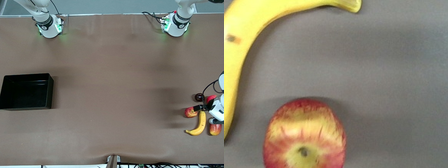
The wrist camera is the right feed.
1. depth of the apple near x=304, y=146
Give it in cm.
It's about 22.7 cm away.
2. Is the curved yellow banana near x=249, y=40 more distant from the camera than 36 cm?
no
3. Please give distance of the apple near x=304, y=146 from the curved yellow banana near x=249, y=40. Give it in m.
Looks like 0.096 m.
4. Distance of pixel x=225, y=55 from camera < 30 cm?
yes
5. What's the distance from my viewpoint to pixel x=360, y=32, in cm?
Close to 27.8 cm.
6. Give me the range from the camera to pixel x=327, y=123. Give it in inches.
I'd estimate 9.0 in.
